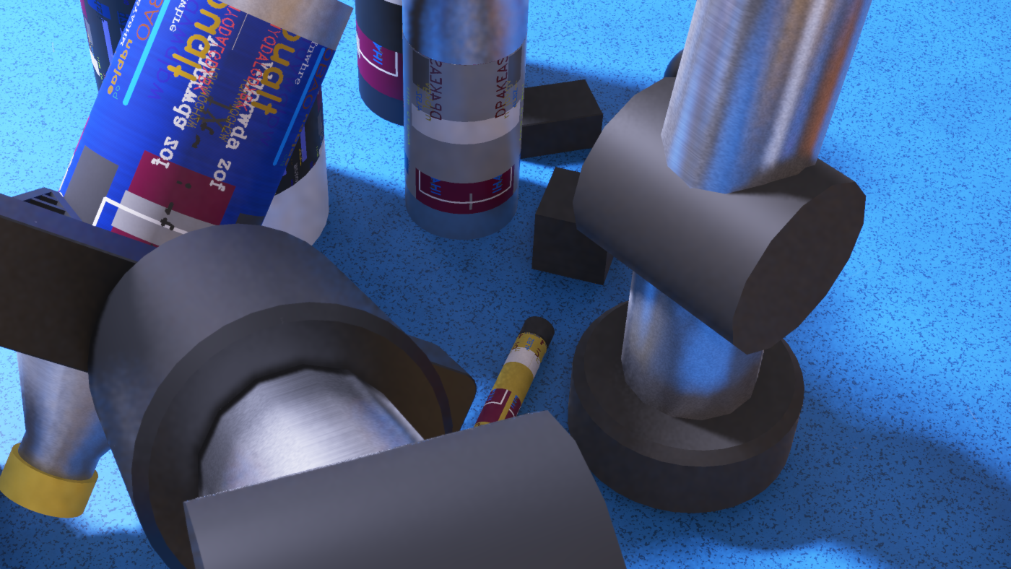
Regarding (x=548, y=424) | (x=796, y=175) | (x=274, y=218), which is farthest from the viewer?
(x=274, y=218)

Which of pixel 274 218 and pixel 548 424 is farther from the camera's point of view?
pixel 274 218

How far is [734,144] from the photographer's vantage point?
0.45 metres

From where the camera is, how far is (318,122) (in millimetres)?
608

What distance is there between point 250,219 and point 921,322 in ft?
0.95

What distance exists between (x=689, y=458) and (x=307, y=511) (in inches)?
11.60

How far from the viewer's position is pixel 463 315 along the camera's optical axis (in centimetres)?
61.2

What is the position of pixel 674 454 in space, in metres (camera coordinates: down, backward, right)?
(0.059, -0.522, 0.059)

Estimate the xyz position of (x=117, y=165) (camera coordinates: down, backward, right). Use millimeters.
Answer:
(-37, -465, -120)

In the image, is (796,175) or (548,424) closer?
(548,424)

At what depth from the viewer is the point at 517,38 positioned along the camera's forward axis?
58.3cm

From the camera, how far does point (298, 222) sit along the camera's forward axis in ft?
2.04

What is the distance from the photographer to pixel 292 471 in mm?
279

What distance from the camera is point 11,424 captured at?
0.56 meters

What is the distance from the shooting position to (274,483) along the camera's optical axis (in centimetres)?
25.5

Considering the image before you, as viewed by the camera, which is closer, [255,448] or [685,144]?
[255,448]

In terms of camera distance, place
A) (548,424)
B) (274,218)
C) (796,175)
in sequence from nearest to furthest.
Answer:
(548,424) → (796,175) → (274,218)

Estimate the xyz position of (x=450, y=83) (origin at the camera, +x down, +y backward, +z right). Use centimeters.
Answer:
(-7.8, -58.5, -2.2)

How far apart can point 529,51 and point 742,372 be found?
0.27 metres

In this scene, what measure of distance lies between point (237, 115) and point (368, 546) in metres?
0.25

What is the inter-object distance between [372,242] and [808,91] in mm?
251

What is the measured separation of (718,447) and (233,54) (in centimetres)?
21.2

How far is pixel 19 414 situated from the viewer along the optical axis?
568 millimetres
